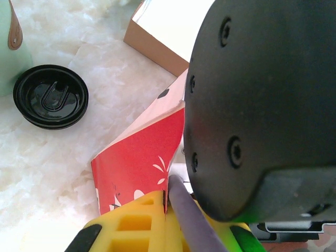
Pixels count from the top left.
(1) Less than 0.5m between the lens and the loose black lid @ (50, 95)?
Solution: Yes.
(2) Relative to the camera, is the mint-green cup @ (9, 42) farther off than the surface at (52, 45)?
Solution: No.
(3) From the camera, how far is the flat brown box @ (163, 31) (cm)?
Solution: 35.4cm.
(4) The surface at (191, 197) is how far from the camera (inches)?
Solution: 2.9in.
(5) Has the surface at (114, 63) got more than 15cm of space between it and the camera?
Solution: Yes.
